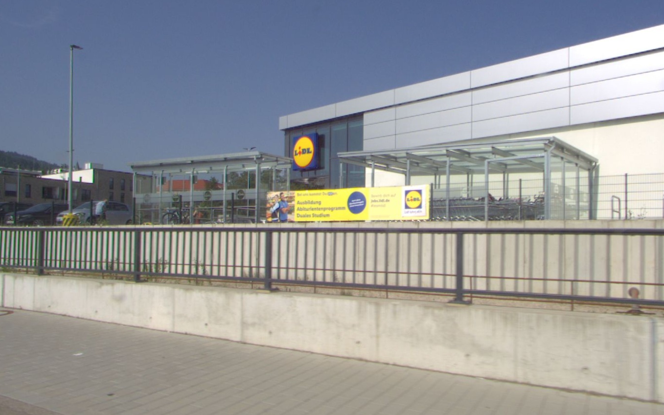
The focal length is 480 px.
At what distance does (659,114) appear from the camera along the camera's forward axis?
16.4m

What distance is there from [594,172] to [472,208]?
5.36 metres

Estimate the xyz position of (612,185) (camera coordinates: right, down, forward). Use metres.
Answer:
(10.44, -0.80, 17.35)

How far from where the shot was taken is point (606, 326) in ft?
28.3

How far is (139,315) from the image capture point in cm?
695

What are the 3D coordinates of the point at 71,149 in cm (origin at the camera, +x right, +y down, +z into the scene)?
(-1196, -255, 2299)

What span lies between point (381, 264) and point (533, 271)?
4.44 metres

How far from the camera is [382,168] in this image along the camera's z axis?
2207cm

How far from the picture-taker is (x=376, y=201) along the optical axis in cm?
1503

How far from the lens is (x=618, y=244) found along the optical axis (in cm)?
1140

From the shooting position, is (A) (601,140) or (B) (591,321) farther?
(A) (601,140)

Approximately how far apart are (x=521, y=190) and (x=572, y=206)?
2174mm

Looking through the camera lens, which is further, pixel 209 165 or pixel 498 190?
pixel 498 190

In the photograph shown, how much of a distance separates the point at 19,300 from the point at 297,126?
2191cm

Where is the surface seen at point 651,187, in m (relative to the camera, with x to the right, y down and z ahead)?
(11.36, -0.70, 16.50)

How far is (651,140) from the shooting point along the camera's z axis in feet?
54.4

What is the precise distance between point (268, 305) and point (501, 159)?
590 inches

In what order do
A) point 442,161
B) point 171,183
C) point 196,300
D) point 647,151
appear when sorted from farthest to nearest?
point 171,183 → point 442,161 → point 647,151 → point 196,300

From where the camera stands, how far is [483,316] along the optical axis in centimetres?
981

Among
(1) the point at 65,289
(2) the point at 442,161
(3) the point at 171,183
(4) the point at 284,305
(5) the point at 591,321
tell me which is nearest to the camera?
(4) the point at 284,305

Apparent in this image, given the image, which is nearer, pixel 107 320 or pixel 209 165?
pixel 107 320

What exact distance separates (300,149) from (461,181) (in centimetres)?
1049

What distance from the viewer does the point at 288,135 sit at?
30184mm
